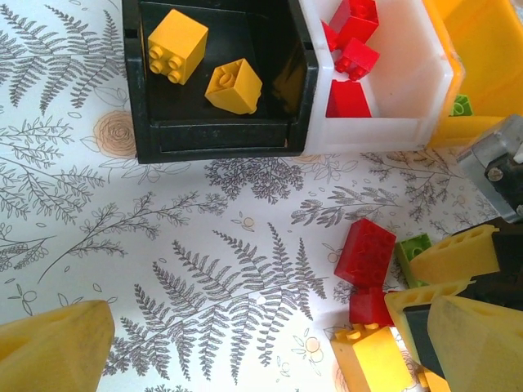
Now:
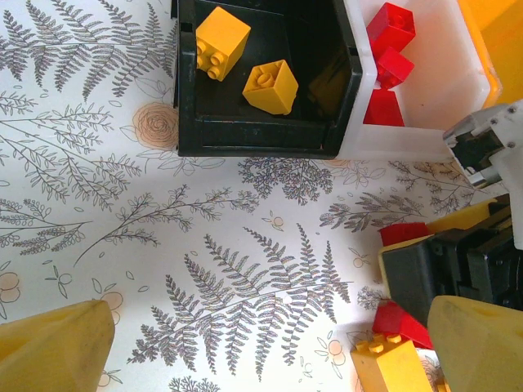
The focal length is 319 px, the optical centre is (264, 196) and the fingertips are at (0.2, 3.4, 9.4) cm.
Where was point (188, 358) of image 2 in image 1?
[161, 366]
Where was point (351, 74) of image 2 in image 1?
[307, 69]
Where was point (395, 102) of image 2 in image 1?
[361, 93]
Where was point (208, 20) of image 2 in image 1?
[163, 23]
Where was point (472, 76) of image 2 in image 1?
[435, 62]
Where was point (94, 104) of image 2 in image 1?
[52, 117]
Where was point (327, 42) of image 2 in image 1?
[284, 37]
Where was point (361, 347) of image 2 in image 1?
[340, 335]
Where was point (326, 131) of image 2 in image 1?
[288, 128]
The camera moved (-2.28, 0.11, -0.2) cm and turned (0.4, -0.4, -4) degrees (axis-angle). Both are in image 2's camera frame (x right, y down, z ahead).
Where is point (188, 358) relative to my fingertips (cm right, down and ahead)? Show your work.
Match in image 1: (161, 366)
Lens distortion: small
Corrected for the turn = (161, 366) rotated by (-0.4, 0.4, 4) degrees = (151, 361)
Parallax in x = 151 − 188 = -37 px
Pixels from centre = 151 − 264 = -113 px
Depth = (focal length × move right − pixels from centre × move ahead) ÷ parallax = (319 × (-2.28) − (-113) × (-0.2)) ÷ (-37) = (-727.32 − 22.6) ÷ (-37) = -749.92 ÷ (-37) = 20.3 cm
Right of the camera = (x − centre x) × depth ÷ focal length = (188 − 264) × 20.3 ÷ 319 = -4.8 cm
Down from the camera = (y − centre y) × depth ÷ focal length = (358 − 196) × 20.3 ÷ 319 = 10.3 cm
Offset = (right, down, depth) − fingertips = (-4.8, 10.3, 20.3) − (0.2, 3.4, 9.4) = (-5.0, 6.9, 10.9) cm
Is that point where the fingertips would close? no
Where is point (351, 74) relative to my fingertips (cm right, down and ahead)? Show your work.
Match in image 1: (307, 69)
Lens distortion: small
Corrected for the turn = (307, 69) rotated by (-0.4, 0.4, 4) degrees = (318, 75)
Parallax in x = 318 − 351 = -33 px
Pixels from centre = 318 − 264 = 54 px
Depth = (focal length × move right − pixels from centre × move ahead) ÷ parallax = (319 × (-2.28) − 54 × (-0.2)) ÷ (-33) = (-727.32 − (-10.8)) ÷ (-33) = -716.52 ÷ (-33) = 21.7 cm
Right of the camera = (x − centre x) × depth ÷ focal length = (351 − 264) × 21.7 ÷ 319 = 5.9 cm
Down from the camera = (y − centre y) × depth ÷ focal length = (74 − 196) × 21.7 ÷ 319 = -8.3 cm
Offset = (right, down, depth) − fingertips = (5.9, -8.3, 21.7) − (0.2, 3.4, 9.4) = (5.7, -11.7, 12.3) cm
Is that point where the fingertips would close? no
